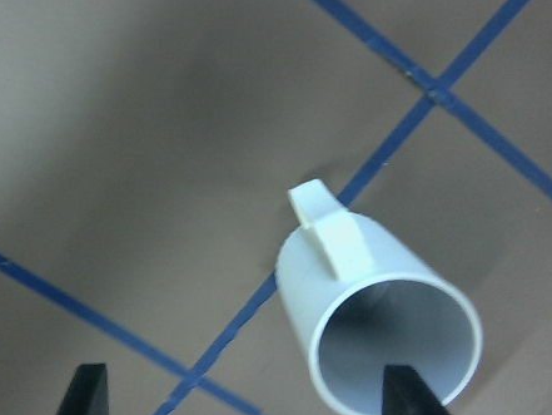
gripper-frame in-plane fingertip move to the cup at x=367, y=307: Right: 0.091 metres, down: 0.040 metres.
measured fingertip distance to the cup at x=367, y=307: 0.214 metres.
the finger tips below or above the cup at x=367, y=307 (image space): Below.
